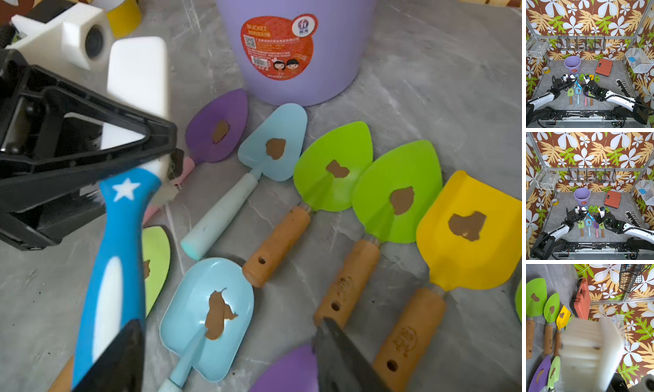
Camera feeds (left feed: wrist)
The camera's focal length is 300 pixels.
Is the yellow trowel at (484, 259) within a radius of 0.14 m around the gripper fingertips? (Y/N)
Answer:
N.
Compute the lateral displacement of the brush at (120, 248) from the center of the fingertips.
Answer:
Left: 4.3 cm.
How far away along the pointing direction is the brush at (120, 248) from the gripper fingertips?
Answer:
Approx. 3.1 cm.
